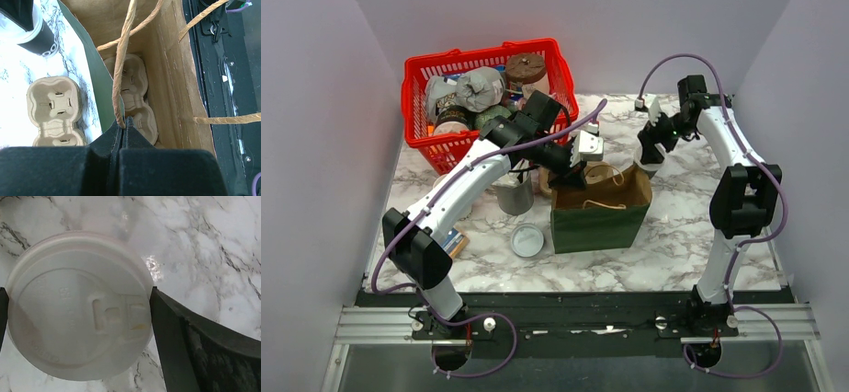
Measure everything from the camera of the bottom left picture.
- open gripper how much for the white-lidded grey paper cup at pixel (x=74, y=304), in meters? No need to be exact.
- ~0.08 meters.
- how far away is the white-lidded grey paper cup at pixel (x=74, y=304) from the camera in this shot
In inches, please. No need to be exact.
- ~6 inches.
